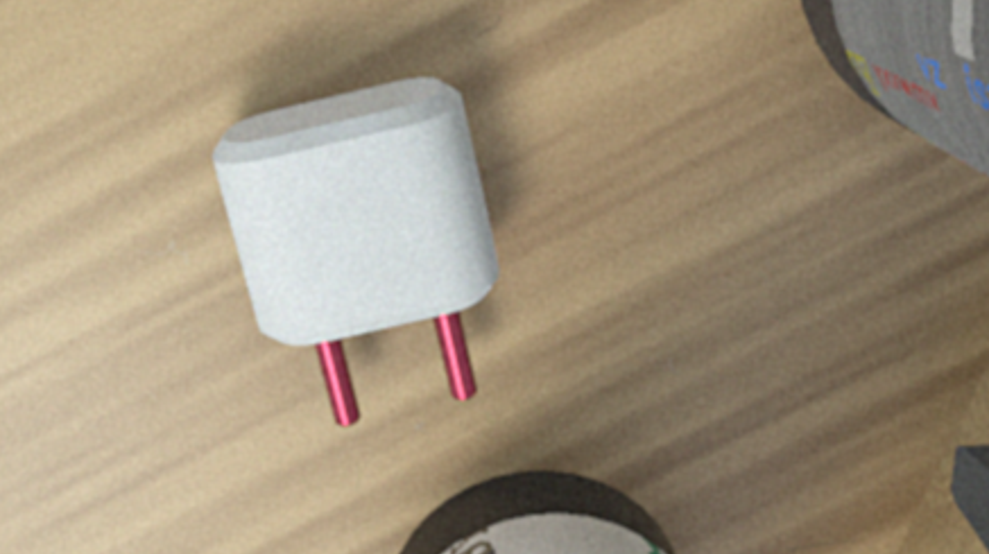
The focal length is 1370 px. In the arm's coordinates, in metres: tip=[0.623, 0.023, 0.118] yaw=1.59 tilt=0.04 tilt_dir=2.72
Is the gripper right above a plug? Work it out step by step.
Plug: at (360, 222)
Spot straight below the gripper: (416, 265)
Offset right in the image ≈ -0.008 m
Offset up in the image ≈ 0.006 m
Image right, in the arm's axes = (cos(yaw), sin(yaw)) = (cos(1.59), sin(1.59)) = (-0.019, 1.000)
Image up, in the arm's axes = (-sin(yaw), cos(yaw)) = (-1.000, -0.019)
Move = offset right * image right + offset up * image up = -0.008 * (-0.019, 1.000) + 0.006 * (-1.000, -0.019) = (-0.006, -0.008) m
Target = tip + move = (0.623, 0.023) + (-0.006, -0.008) = (0.617, 0.015) m
Length of the move = sqrt((-0.006)^2 + (-0.008)^2) = 0.010 m
Lined up (within 0.02 m)? 0.010 < 0.02, so yes
